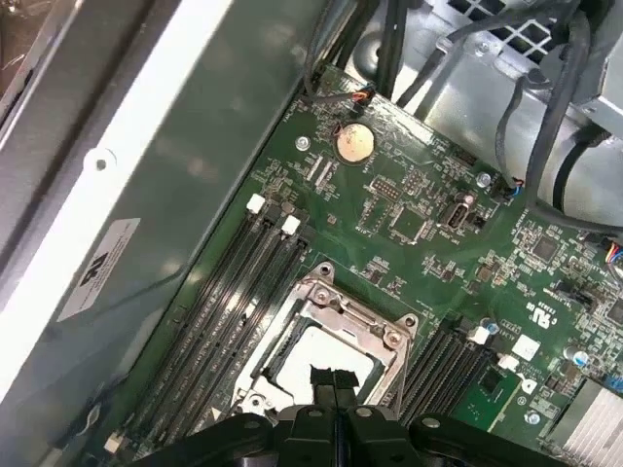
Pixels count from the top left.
- From the camera's point of view, is the green motherboard at pixel (x=409, y=195) more than 10cm away?
[1] No
[2] Yes
- 2
- Say the depth of the spot at (x=51, y=303).
[1] 1cm
[2] 4cm
[3] 6cm
[4] 2cm
- 3
- Q: distance between the spot at (x=51, y=303) and the green motherboard at pixel (x=409, y=195)?
[1] 9cm
[2] 18cm
- 2
- Which object, the spot at (x=42, y=388) or the spot at (x=472, y=63), has more distance to the camera?
[1] the spot at (x=472, y=63)
[2] the spot at (x=42, y=388)
- 1
